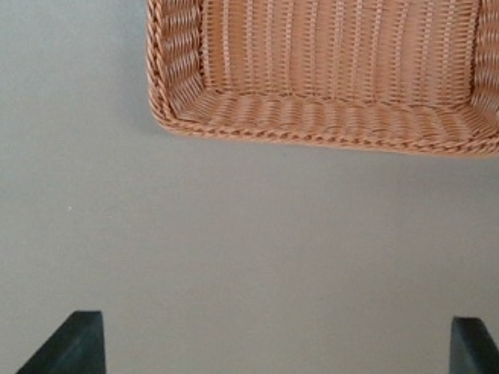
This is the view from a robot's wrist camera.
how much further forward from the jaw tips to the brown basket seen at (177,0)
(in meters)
Still 0.399 m.
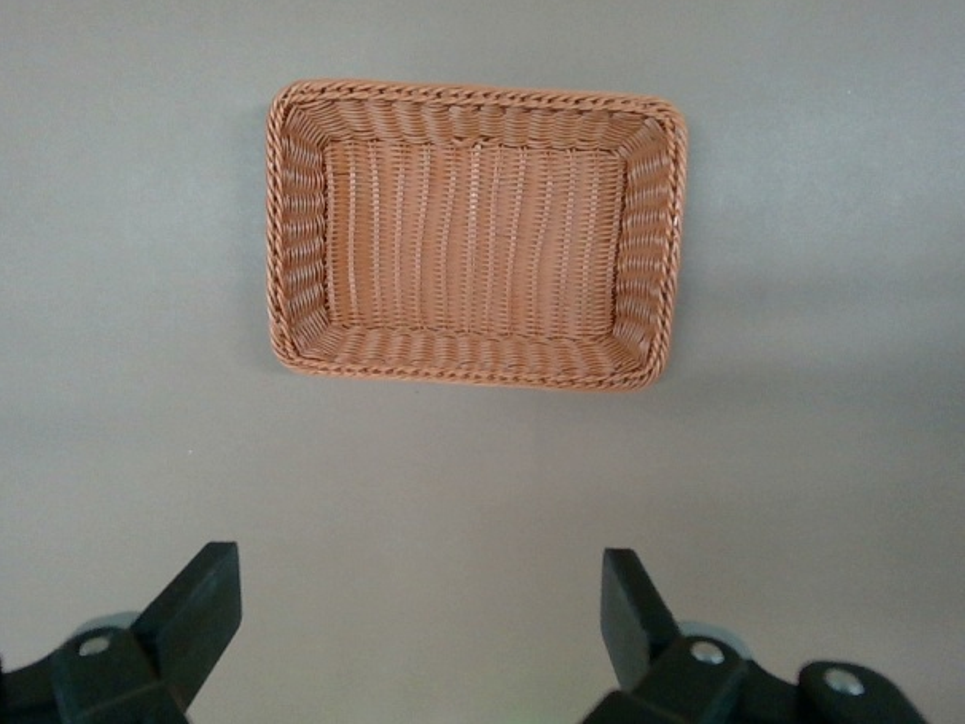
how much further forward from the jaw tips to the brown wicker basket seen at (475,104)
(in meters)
Still 0.362 m.
